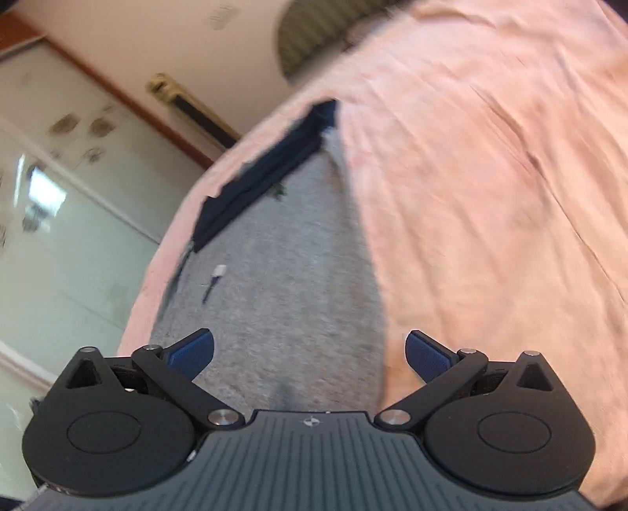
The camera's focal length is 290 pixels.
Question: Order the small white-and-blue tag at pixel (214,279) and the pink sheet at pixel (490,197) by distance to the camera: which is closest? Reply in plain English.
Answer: Measured from the camera, the closer of the small white-and-blue tag at pixel (214,279) and the pink sheet at pixel (490,197) is the pink sheet.

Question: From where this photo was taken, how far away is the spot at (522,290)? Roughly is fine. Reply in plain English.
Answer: From where the picture was taken, the spot at (522,290) is about 12 cm away.

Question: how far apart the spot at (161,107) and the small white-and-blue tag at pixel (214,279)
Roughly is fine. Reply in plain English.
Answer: The 3D distance between the spot at (161,107) and the small white-and-blue tag at pixel (214,279) comes to 158 cm.

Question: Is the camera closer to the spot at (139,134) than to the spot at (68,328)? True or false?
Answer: false

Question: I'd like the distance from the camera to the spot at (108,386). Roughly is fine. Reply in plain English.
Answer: From where the picture was taken, the spot at (108,386) is about 6 cm away.

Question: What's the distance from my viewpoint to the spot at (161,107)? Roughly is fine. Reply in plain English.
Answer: From where the picture was taken, the spot at (161,107) is about 139 cm away.

